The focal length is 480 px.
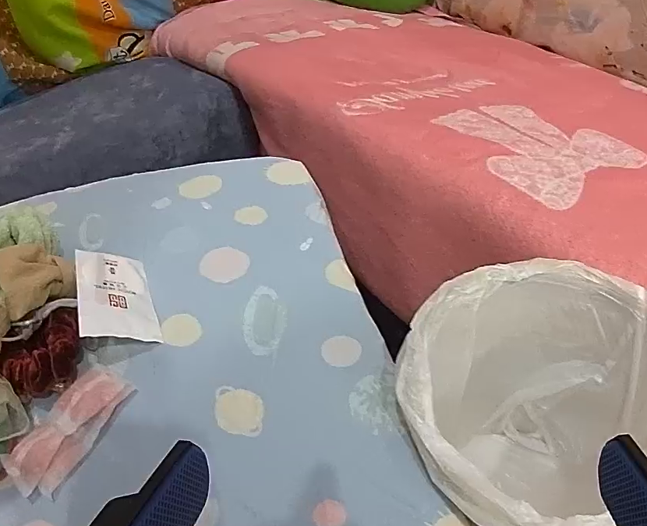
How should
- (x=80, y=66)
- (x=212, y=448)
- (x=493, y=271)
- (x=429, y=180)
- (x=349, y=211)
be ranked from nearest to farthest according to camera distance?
1. (x=212, y=448)
2. (x=493, y=271)
3. (x=429, y=180)
4. (x=349, y=211)
5. (x=80, y=66)

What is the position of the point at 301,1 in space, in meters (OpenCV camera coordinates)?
(-0.082, -0.677, 1.130)

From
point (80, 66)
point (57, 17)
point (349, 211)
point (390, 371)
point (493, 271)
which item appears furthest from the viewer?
point (80, 66)

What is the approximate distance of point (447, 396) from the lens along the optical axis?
414 mm

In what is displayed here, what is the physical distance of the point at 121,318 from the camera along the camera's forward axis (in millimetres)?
349

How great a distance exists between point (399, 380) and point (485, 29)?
1124 millimetres

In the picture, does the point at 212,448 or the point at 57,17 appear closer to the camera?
the point at 212,448

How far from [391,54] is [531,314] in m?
0.594

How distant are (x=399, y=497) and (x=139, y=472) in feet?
0.546

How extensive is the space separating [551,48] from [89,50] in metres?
1.064

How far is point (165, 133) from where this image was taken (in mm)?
779

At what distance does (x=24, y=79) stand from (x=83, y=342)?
0.847 meters

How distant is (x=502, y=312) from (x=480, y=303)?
1.41 inches

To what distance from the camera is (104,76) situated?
95.7 cm

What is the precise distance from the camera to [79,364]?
0.327 metres

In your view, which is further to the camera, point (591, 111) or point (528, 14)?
point (528, 14)

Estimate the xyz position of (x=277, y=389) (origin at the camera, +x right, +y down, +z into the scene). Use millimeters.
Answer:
(-33, 86, 326)

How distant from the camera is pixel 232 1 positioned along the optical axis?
107.8 centimetres

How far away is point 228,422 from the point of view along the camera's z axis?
30.5cm

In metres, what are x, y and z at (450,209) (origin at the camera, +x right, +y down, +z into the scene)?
(0.131, -0.057, 0.489)

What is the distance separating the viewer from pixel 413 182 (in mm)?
522

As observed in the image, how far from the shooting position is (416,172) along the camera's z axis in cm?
51.6
